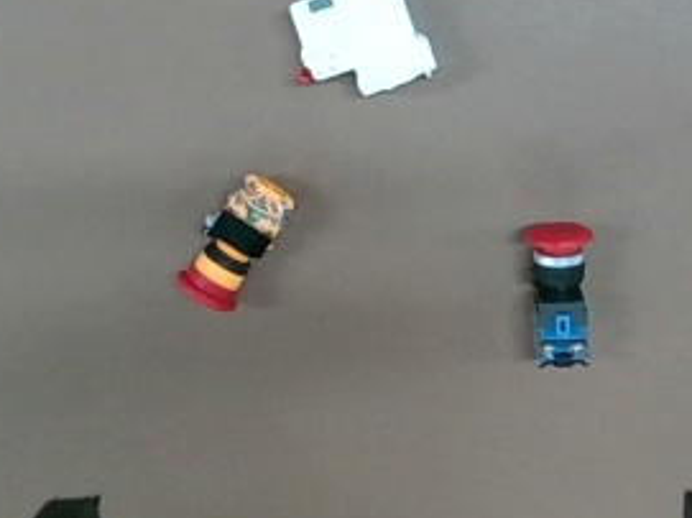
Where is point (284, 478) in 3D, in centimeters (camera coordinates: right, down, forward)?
(-3.6, 13.3, 63.2)

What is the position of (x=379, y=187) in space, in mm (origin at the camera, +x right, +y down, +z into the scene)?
(20, -43, 584)

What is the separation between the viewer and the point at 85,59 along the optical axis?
1.934 ft

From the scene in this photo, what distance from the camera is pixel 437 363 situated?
60.4 cm

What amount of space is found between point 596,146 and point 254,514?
0.308 metres

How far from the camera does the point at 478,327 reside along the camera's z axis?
596 millimetres

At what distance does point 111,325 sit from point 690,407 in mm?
354

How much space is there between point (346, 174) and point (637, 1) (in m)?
0.197

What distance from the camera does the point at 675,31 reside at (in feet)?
1.780

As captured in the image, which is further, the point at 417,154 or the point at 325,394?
the point at 325,394

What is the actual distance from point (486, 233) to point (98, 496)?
0.956 ft

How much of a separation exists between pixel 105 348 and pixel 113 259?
0.183 ft

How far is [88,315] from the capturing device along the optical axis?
624 millimetres

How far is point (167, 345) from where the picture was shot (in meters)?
0.622

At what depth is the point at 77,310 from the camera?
62.4 cm

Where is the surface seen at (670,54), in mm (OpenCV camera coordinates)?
(187, -117, 546)

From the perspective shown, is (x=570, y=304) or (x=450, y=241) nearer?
(x=570, y=304)

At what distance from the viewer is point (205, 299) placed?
579mm

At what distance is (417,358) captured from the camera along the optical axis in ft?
1.984

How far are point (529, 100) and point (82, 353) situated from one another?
0.310 metres
